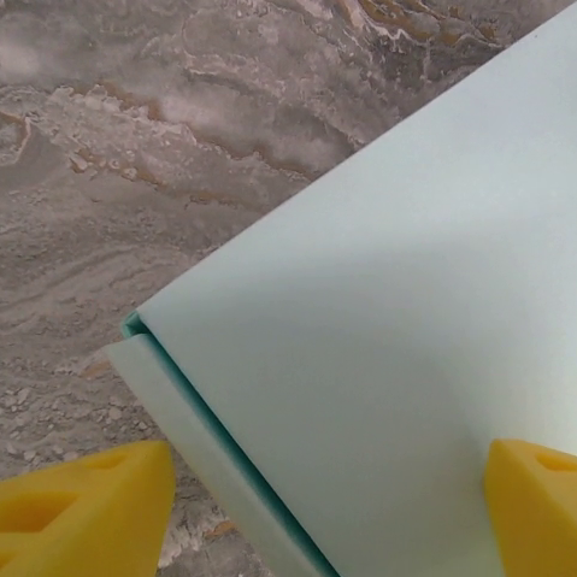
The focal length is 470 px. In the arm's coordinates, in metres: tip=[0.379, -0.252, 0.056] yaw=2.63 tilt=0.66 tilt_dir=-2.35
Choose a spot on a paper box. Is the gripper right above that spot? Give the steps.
Paper box: at (436, 301)
Going straight down, the gripper lands at: (328, 467)
Error right in the image ≈ 0.022 m
Error up in the image ≈ 0.033 m
Image right, in the arm's axes = (cos(yaw), sin(yaw)) = (cos(2.63), sin(2.63)) = (-0.872, 0.490)
Image up, in the arm's axes = (-sin(yaw), cos(yaw)) = (-0.490, -0.872)
Move = error right × image right + error up × image up = 0.022 × (-0.872, 0.490) + 0.033 × (-0.490, -0.872) = (-0.035, -0.018) m
New position = tip + move = (0.379, -0.252) + (-0.035, -0.018) = (0.344, -0.270) m
Distance to move = √((-0.035)² + (-0.018)²) = 0.039 m
Lined up (within 0.02 m)? 0.039 ≥ 0.02, so no
